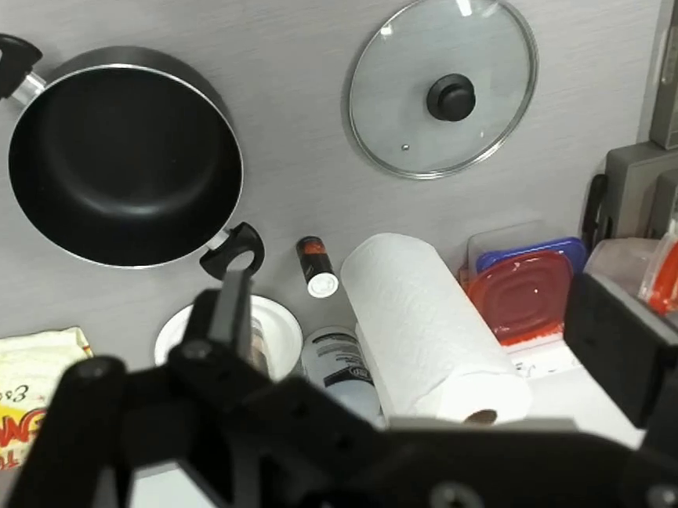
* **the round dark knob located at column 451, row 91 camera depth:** 68.8cm
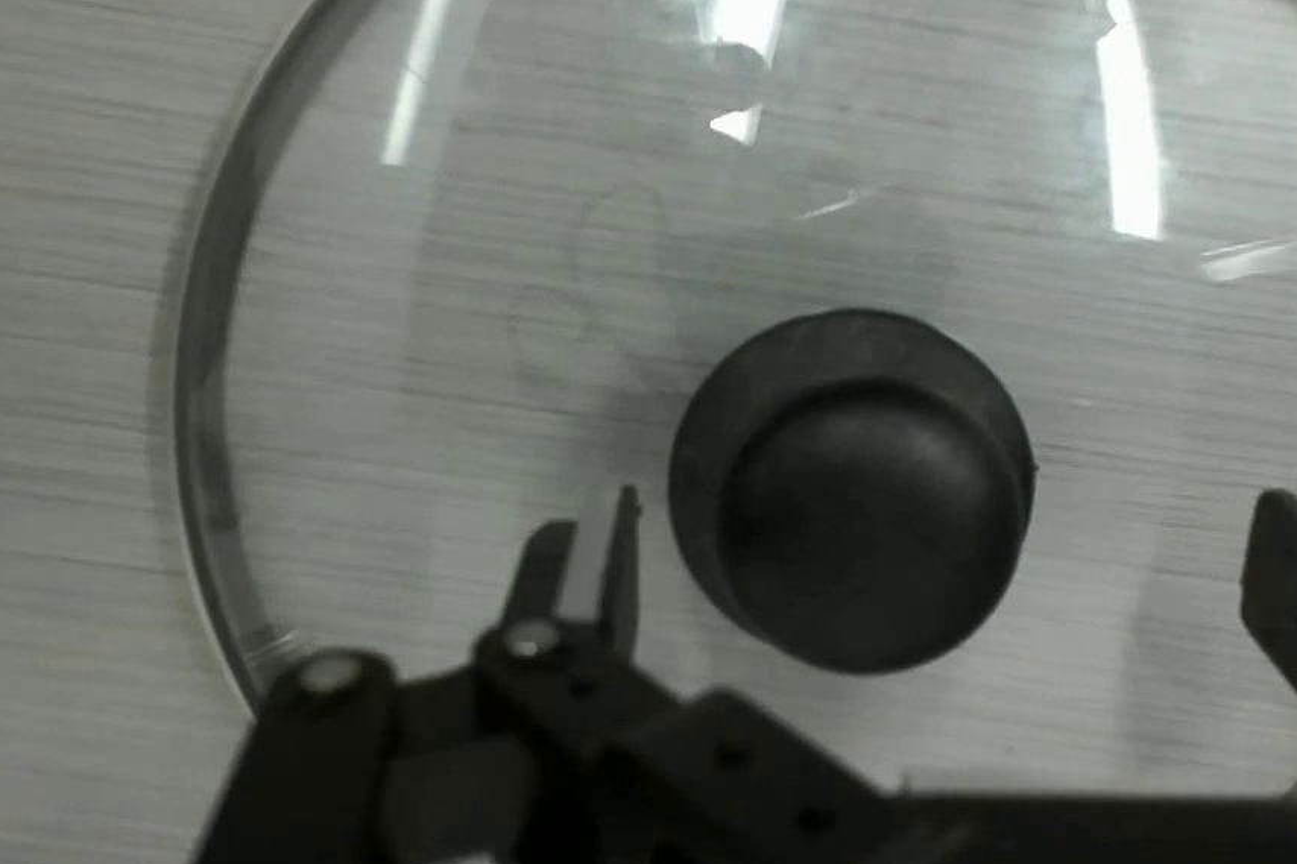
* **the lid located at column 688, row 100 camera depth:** 20.7cm
